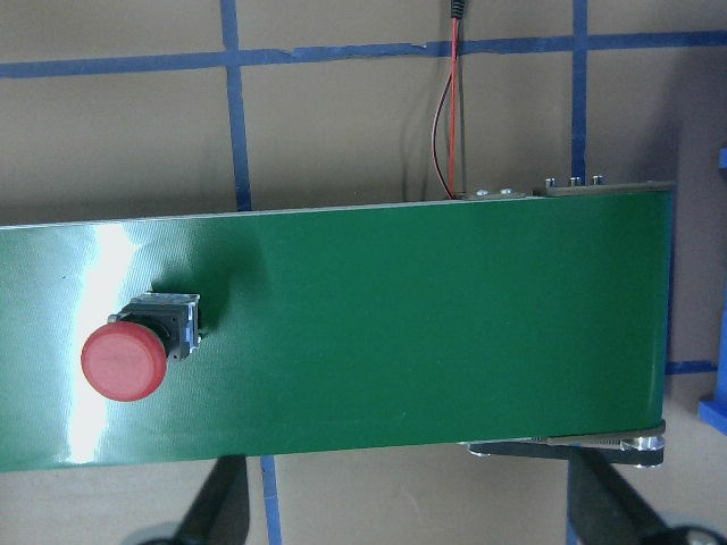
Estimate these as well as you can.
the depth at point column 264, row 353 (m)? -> About 0.32m.
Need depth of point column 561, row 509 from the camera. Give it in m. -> Close to 0.42m.
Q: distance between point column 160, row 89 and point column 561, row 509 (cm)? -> Roughly 43cm.
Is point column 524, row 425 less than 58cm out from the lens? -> Yes
